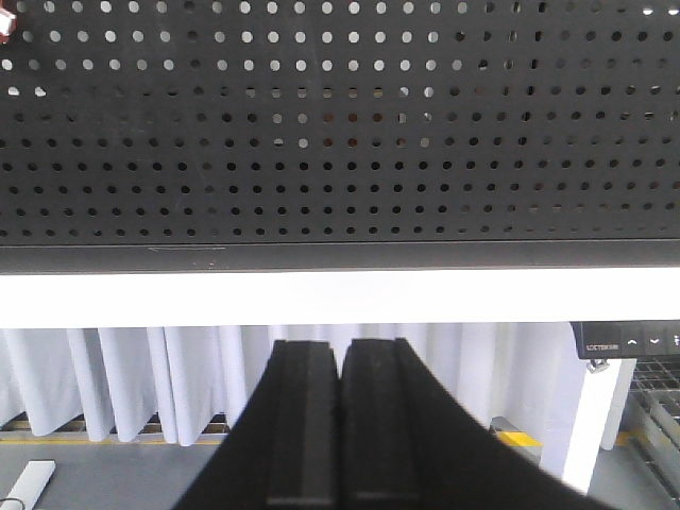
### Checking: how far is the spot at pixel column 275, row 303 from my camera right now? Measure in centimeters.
37.2 centimeters

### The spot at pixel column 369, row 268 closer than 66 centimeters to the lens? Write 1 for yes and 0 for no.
1

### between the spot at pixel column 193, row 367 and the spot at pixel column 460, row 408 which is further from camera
The spot at pixel column 193, row 367

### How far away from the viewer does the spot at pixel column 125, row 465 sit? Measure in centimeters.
127.9 centimeters

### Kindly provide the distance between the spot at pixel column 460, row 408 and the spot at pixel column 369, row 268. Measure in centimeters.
30.1 centimeters

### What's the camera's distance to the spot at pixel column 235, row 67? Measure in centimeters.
32.2 centimeters

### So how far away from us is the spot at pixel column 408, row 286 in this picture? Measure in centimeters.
38.1 centimeters

